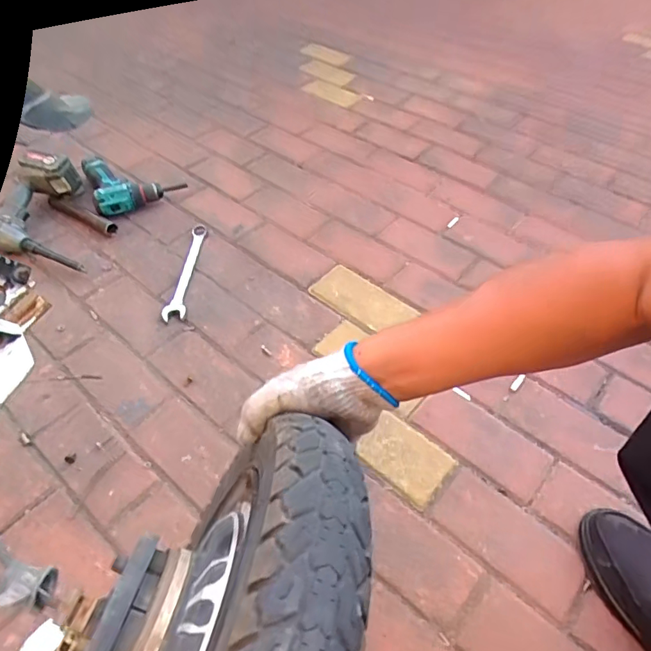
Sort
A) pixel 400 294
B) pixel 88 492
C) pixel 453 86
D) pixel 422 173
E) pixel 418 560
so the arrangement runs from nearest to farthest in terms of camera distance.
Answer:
pixel 418 560, pixel 88 492, pixel 400 294, pixel 422 173, pixel 453 86

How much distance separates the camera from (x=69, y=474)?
67.9cm

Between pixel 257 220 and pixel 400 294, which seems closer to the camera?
pixel 400 294

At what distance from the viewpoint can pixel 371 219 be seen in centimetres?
102.3

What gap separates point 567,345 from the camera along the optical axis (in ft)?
1.24

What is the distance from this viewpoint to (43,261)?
3.109 feet

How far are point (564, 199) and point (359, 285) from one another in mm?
518

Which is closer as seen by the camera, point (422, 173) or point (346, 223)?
point (346, 223)

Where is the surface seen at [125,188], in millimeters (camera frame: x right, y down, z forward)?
(-439, -302, 1057)

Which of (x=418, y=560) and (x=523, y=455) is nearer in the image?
(x=418, y=560)

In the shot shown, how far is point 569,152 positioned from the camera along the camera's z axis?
1.10 metres

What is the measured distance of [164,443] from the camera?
713 millimetres

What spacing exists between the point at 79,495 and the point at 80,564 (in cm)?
9.4

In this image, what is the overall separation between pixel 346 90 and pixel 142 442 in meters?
1.21

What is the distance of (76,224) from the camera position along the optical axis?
1046 mm

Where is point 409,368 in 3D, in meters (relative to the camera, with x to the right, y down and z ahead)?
(0.070, 0.036, 0.397)

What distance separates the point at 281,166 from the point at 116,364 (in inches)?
25.92

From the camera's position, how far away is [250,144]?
4.144 feet

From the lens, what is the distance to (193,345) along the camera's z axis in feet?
2.71

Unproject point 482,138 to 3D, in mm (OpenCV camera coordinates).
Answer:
(395, -471, 1211)

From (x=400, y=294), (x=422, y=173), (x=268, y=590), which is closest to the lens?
(x=268, y=590)

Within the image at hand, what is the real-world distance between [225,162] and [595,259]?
103.3 centimetres

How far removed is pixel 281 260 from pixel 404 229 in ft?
0.88
